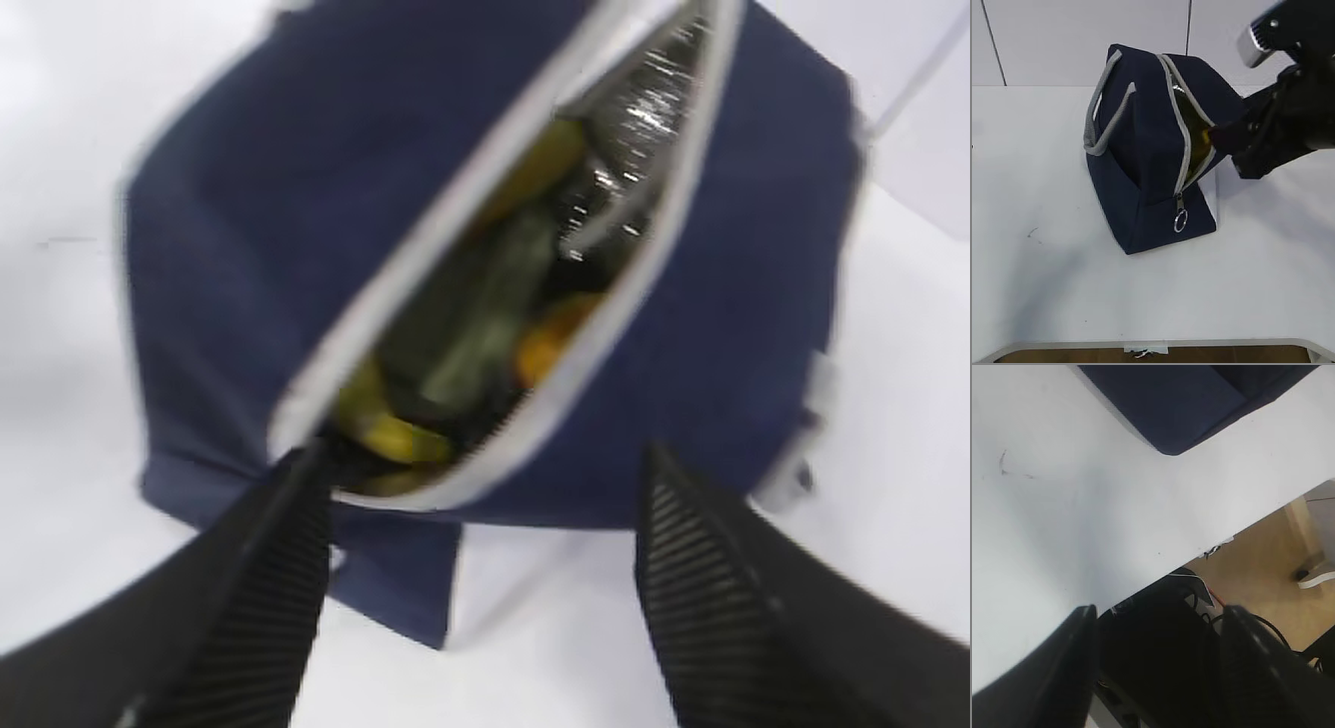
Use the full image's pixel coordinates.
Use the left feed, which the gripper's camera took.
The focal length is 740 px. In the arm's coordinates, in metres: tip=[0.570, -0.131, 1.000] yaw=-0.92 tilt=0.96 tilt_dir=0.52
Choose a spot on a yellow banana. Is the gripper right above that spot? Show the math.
Yellow banana: pixel (386, 433)
Where the gripper would land: (377, 655)
Gap right in the picture ≈ -0.008 m
Gap up in the picture ≈ 0.054 m
Picture right, in the arm's axes = (cos(yaw), sin(yaw)) = (cos(-0.92), sin(-0.92)) = (0.606, -0.796)
Picture up, in the arm's axes = (-sin(yaw), cos(yaw)) = (0.796, 0.606)
Move = gap right · picture right + gap up · picture up = -0.008 · (0.606, -0.796) + 0.054 · (0.796, 0.606) = (0.038, 0.039) m
Target = tip + move = (0.570, -0.131) + (0.038, 0.039) = (0.608, -0.092) m
Distance to move = √(0.038² + 0.039²) = 0.054 m
Lined up (within 0.02 m)? 0.054 ≥ 0.02, so no
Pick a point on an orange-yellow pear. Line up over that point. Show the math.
Orange-yellow pear: pixel (549, 341)
Where the gripper would land: (377, 655)
Gap right in the picture ≈ 0.064 m
Gap up in the picture ≈ 0.120 m
Picture right, in the arm's axes = (cos(yaw), sin(yaw)) = (cos(-0.92), sin(-0.92)) = (0.606, -0.796)
Picture up, in the arm's axes = (-sin(yaw), cos(yaw)) = (0.796, 0.606)
Move = gap right · picture right + gap up · picture up = 0.064 · (0.606, -0.796) + 0.120 · (0.796, 0.606) = (0.134, 0.022) m
Target = tip + move = (0.570, -0.131) + (0.134, 0.022) = (0.704, -0.109) m
Distance to move = √(0.134² + 0.022²) = 0.136 m
Lined up to begin with (within 0.02 m)? 0.136 ≥ 0.02, so no
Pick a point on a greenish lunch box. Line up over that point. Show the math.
Greenish lunch box: pixel (478, 311)
Where the gripper would land: (377, 655)
Gap right in the picture ≈ 0.030 m
Gap up in the picture ≈ 0.127 m
Picture right, in the arm's axes = (cos(yaw), sin(yaw)) = (cos(-0.92), sin(-0.92)) = (0.606, -0.796)
Picture up, in the arm's axes = (-sin(yaw), cos(yaw)) = (0.796, 0.606)
Move = gap right · picture right + gap up · picture up = 0.030 · (0.606, -0.796) + 0.127 · (0.796, 0.606) = (0.119, 0.053) m
Target = tip + move = (0.570, -0.131) + (0.119, 0.053) = (0.689, -0.078) m
Distance to move = √(0.119² + 0.053²) = 0.130 m
Lined up to begin with (within 0.02 m)? 0.130 ≥ 0.02, so no
